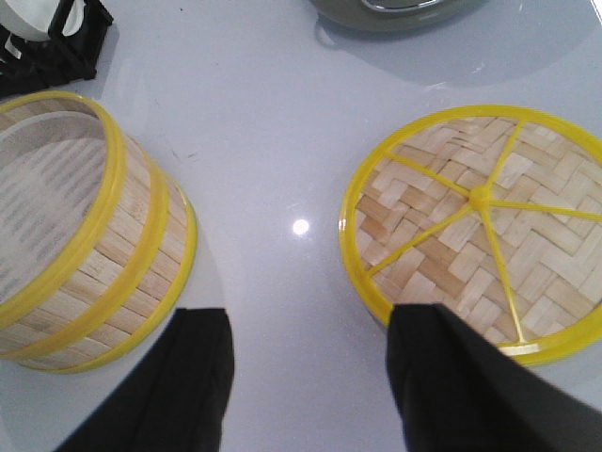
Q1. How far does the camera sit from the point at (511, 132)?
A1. ~38.3 cm

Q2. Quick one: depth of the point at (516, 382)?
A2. ~7.6 cm

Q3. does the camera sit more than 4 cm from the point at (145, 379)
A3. yes

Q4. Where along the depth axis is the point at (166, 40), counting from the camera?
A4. ~63.2 cm

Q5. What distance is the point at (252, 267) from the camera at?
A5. ~42.1 cm

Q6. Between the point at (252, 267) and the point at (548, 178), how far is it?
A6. ~25.1 cm

